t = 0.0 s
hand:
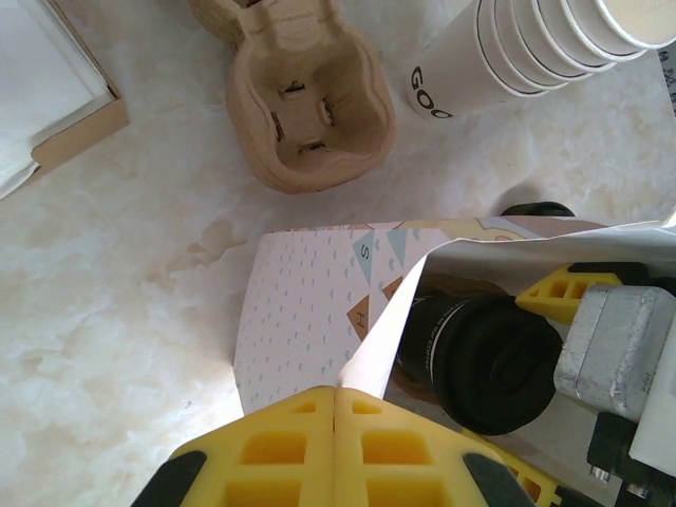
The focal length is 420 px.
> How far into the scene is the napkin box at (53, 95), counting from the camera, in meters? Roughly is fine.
0.24 m
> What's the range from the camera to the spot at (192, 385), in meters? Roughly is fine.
0.32 m
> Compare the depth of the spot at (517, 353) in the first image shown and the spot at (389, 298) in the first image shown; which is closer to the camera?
the spot at (389, 298) in the first image shown
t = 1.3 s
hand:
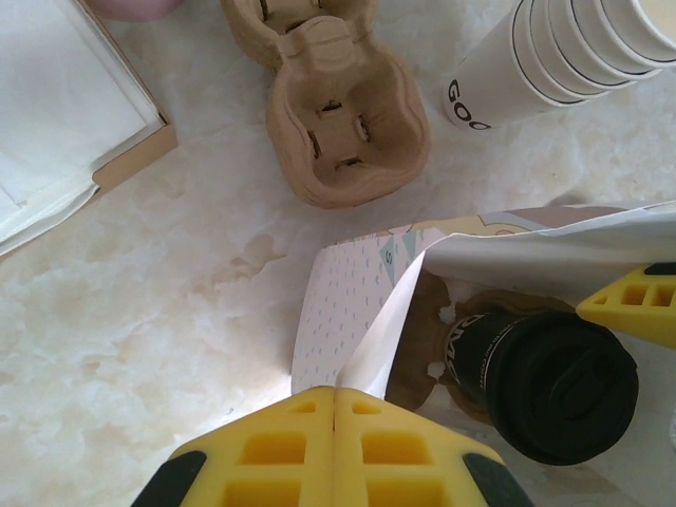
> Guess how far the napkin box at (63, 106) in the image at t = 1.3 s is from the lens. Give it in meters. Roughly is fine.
0.26 m
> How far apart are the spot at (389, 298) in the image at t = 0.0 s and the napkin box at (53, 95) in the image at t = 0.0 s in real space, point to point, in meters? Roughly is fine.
0.25 m
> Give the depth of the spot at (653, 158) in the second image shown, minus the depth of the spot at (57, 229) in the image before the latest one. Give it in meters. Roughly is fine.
0.17 m
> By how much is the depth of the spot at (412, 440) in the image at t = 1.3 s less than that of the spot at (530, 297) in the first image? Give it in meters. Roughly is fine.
0.14 m
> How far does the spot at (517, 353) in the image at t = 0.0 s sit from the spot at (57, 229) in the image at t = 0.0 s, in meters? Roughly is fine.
0.30 m
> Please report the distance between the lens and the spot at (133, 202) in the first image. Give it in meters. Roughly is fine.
0.30 m
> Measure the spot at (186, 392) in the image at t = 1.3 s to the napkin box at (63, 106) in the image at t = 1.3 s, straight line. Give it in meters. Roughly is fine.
0.22 m
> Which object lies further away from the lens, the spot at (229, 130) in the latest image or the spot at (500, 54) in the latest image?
the spot at (229, 130) in the latest image
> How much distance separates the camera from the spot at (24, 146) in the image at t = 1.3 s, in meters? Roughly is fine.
0.25 m
